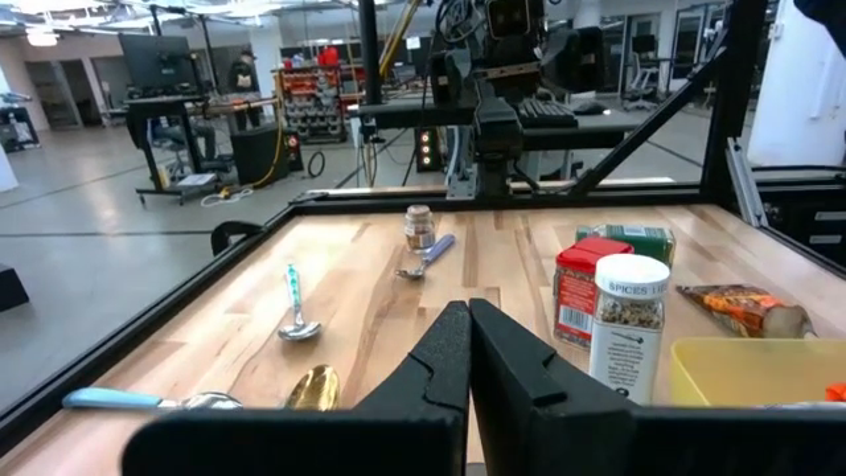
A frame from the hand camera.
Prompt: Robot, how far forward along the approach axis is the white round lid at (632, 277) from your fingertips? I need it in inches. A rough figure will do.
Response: Approx. 6 inches.

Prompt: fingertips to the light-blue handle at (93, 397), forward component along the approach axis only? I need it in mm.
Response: The light-blue handle at (93, 397) is 182 millimeters ahead.

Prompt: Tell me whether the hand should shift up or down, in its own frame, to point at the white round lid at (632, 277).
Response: Move down.

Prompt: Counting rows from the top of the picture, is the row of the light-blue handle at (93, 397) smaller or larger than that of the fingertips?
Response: The row number is larger for the light-blue handle at (93, 397).

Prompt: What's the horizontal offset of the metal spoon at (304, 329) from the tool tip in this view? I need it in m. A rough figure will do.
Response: Just about 0.13 meters left.

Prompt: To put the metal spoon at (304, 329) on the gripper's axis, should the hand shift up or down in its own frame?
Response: Move down.

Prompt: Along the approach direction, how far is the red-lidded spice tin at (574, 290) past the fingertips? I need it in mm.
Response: 230 millimeters ahead.

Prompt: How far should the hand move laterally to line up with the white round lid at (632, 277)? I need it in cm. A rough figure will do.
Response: 12 centimeters right.

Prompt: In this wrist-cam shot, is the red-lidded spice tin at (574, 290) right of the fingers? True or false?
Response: true

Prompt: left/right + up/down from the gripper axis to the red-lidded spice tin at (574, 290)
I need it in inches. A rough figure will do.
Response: You'd move 4 inches right and 4 inches down.

